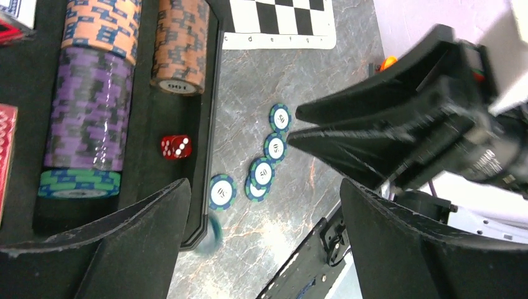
Does the red die at x=175, y=147 have a width larger than 5 centimetres? Write 1 for yes and 0 for no.

0

Tell me the distance from the viewpoint to the red card deck at x=6, y=149. A rough figure will do. Don't use digits.

Thirteen centimetres

